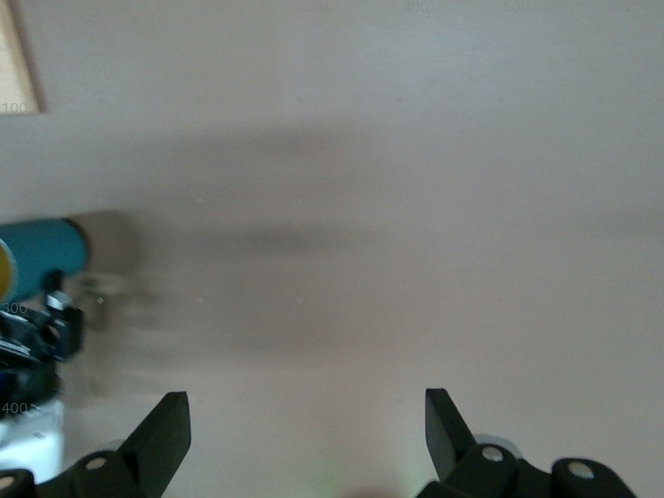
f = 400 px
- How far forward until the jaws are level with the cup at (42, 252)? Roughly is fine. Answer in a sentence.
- It's 26 cm.
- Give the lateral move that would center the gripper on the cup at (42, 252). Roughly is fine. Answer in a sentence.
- My estimate is 29 cm to the left.
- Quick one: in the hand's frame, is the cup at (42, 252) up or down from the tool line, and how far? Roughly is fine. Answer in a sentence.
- Offset is 3 cm up.
